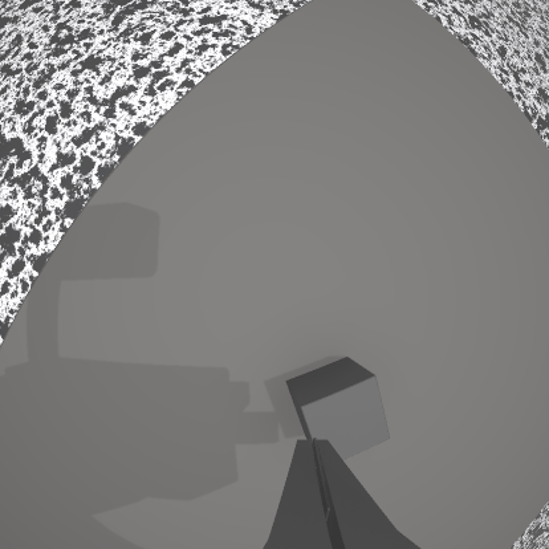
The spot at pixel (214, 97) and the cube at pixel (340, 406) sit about 6.3 inches from each other.
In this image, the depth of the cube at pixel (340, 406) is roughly 4.8 inches.
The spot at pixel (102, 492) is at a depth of 5.4 inches.
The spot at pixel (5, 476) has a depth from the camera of 4.9 inches.
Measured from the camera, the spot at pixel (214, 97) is 5.8 inches away.
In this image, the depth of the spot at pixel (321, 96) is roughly 6.2 inches.
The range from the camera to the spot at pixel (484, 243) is 6.8 inches.
